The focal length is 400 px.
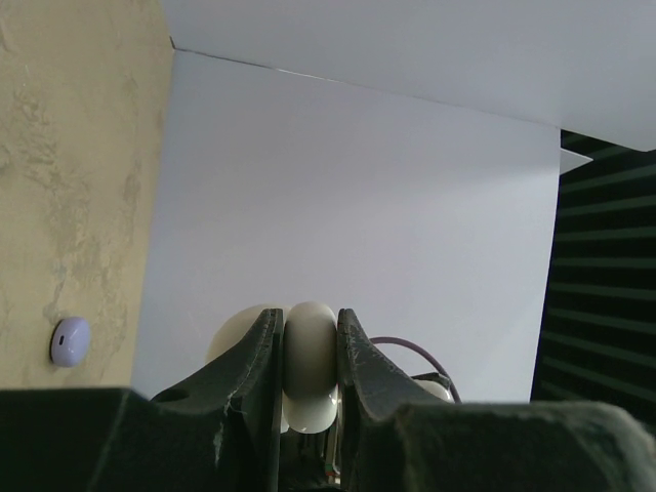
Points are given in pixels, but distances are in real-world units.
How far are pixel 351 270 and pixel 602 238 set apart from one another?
197.7 centimetres

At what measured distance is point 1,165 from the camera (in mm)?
270

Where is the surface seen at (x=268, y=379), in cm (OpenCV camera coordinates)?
(-1.3, 2.7, 8.2)

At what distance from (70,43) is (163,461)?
0.426 metres

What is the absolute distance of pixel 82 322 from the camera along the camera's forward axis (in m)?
0.400

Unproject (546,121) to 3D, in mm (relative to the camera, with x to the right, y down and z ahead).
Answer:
(524, -314, 969)

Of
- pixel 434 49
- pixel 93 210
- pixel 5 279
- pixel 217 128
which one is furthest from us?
pixel 217 128

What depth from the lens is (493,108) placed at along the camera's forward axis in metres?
0.924

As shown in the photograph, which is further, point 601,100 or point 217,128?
point 601,100

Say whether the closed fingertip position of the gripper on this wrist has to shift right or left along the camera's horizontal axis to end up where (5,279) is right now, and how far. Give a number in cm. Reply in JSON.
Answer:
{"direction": "left", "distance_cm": 23.3}

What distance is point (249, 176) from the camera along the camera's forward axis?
80.3 cm

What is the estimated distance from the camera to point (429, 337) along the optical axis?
888 millimetres

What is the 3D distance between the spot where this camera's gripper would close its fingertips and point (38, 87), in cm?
30.8

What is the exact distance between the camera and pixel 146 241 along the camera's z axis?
70.6cm

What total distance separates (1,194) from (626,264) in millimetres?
2498

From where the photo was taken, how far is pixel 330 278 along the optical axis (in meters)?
0.832

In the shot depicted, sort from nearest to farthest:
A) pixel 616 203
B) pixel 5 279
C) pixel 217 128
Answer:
pixel 5 279 → pixel 217 128 → pixel 616 203

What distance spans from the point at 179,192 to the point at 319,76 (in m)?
0.380

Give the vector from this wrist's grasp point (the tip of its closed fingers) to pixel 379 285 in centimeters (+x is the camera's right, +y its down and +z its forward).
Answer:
(10.8, 5.2, 71.2)

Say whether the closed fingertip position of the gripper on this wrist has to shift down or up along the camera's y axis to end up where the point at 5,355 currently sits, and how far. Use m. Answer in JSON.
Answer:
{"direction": "down", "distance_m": 0.056}

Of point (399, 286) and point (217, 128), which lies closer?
point (217, 128)

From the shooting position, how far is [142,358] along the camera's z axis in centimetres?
73.3

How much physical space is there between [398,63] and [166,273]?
1.981 ft

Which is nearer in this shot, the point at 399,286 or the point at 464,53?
the point at 464,53

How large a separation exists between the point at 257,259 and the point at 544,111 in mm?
736

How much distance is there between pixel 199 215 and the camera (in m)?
0.774

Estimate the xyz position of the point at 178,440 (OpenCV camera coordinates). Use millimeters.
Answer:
(-16, 20, 42)
